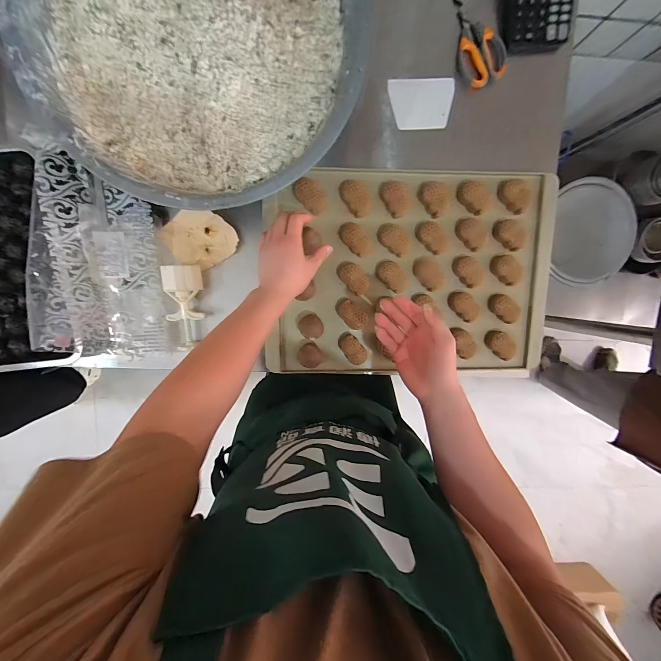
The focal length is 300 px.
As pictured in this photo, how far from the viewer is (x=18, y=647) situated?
136mm

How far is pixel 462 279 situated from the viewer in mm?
616

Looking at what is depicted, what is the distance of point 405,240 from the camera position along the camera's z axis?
0.584m

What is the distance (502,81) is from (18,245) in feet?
3.151

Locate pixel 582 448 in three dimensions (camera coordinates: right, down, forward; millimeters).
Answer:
(1343, 629, 1583)

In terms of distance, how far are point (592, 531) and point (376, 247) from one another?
2112mm

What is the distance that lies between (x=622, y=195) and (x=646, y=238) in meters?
0.184

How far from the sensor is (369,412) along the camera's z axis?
526 mm

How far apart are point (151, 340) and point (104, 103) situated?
40.0 centimetres

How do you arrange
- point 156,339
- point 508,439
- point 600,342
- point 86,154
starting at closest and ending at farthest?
point 86,154
point 156,339
point 600,342
point 508,439

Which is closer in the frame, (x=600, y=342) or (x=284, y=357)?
(x=284, y=357)

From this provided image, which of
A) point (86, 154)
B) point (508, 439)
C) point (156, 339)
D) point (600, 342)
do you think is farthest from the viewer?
point (508, 439)

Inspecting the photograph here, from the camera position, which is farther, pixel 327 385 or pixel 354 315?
pixel 327 385

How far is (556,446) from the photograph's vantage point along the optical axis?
1633mm

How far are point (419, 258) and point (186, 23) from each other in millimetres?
530

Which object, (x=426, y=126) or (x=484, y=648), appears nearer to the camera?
(x=484, y=648)

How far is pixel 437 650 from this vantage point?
17.5 centimetres

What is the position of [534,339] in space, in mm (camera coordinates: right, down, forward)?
(441, 20, 643)

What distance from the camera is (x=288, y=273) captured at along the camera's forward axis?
46.8 centimetres

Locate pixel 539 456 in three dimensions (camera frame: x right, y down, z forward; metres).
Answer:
(1.170, 0.709, 1.665)

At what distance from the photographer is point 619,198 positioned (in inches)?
42.72

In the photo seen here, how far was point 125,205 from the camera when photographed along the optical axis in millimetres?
527

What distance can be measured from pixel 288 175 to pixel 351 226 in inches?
6.03
